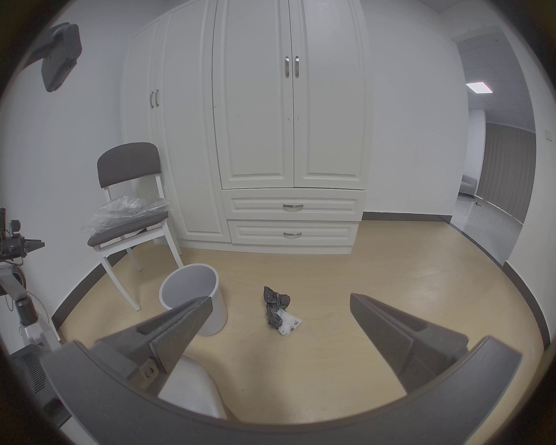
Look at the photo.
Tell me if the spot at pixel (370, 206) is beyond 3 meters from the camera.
no
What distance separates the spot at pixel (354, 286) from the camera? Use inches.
About 27.9 inches.
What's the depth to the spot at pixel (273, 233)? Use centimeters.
90.8 centimeters or so.
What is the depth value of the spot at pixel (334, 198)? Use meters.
About 0.762 meters from the camera.
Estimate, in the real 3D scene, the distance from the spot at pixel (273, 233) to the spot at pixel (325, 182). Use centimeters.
Roughly 42.2 centimeters.
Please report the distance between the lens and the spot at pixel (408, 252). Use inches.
It's roughly 35.7 inches from the lens.
